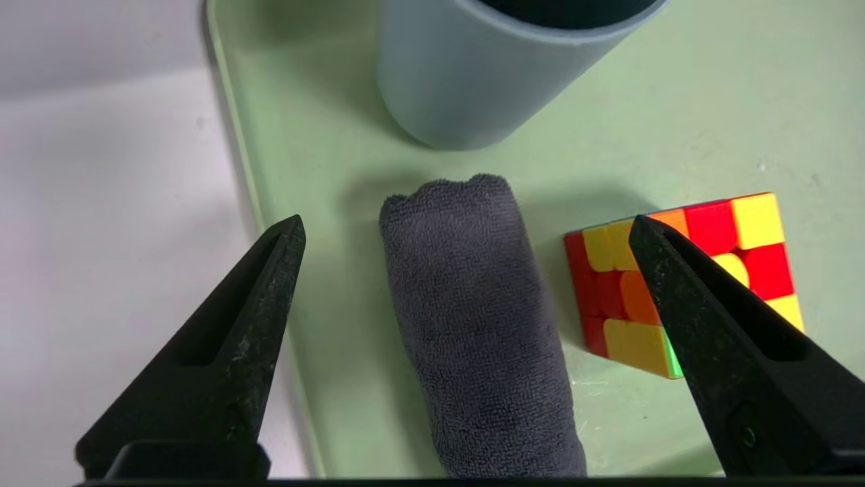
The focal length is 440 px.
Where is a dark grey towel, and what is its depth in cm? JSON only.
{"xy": [476, 316], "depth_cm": 14.1}
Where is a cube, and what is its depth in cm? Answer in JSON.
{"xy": [731, 227], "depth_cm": 15.4}
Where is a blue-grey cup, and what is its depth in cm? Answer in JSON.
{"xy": [482, 58], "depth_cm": 10.6}
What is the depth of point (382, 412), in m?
0.181
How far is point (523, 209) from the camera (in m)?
0.198
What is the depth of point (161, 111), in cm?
17.8
